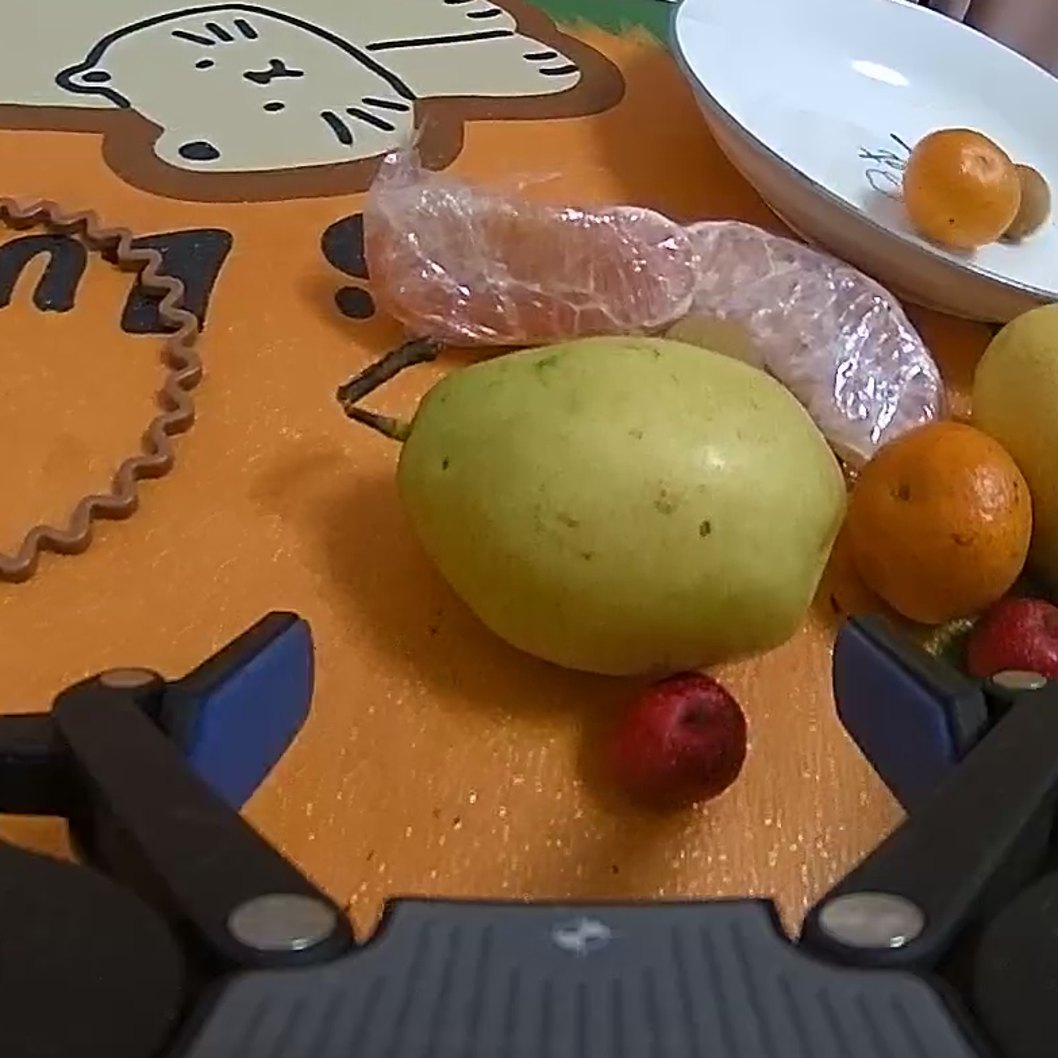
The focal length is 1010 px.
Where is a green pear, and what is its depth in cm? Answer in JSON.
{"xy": [628, 503], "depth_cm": 15.6}
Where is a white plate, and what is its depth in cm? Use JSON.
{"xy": [816, 83], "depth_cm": 37.2}
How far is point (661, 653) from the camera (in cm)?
16.5
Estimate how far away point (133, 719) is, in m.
0.086
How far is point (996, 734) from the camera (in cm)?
8.5
